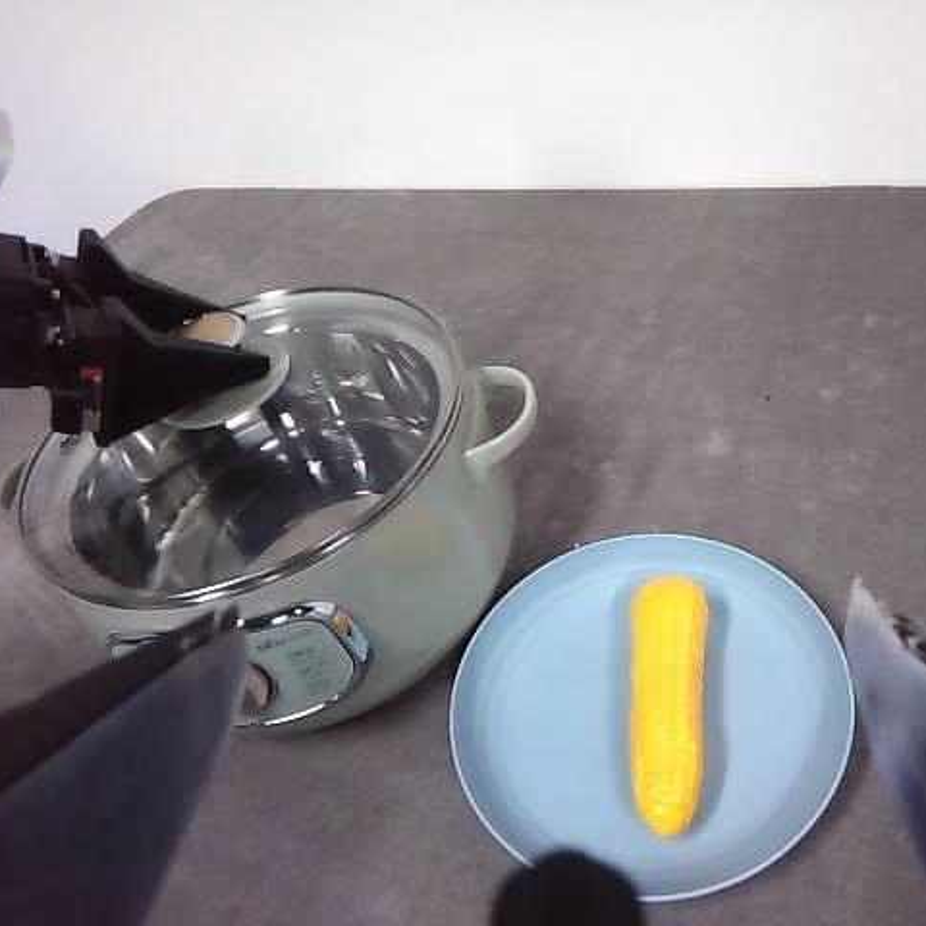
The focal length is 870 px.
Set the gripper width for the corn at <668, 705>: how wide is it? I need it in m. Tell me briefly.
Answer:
Maybe 0.035 m.
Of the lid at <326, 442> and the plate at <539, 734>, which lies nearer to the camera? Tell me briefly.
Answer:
The plate, I think.
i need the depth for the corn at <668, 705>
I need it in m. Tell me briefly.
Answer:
About 0.410 m from the camera.
